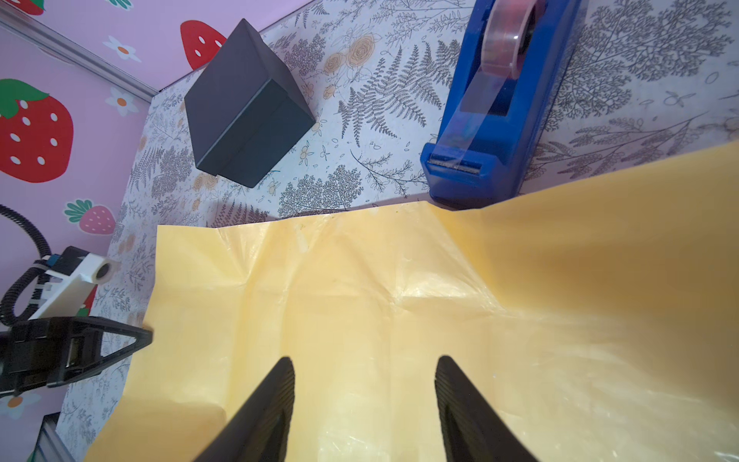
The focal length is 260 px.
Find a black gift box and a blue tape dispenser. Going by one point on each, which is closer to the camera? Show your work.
Black gift box: pixel (250, 118), depth ≈ 28.1 cm
Blue tape dispenser: pixel (522, 35), depth ≈ 14.5 cm
Compare the depths: 14.5 < 28.1
Closer to the camera: blue tape dispenser
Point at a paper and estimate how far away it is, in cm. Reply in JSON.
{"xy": [517, 276], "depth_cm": 16.9}
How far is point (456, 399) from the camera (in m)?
0.07
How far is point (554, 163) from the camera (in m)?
0.18
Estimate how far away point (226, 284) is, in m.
0.32
